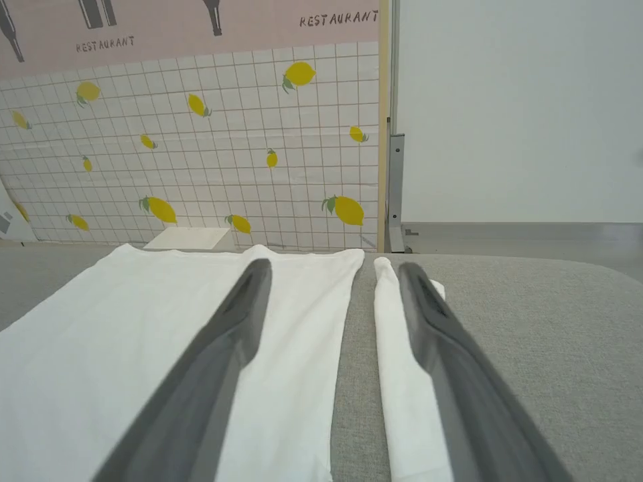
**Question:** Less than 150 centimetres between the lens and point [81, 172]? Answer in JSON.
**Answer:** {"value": true}

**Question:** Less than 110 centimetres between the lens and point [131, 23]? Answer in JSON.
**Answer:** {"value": true}

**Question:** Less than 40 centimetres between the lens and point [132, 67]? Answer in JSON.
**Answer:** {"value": false}

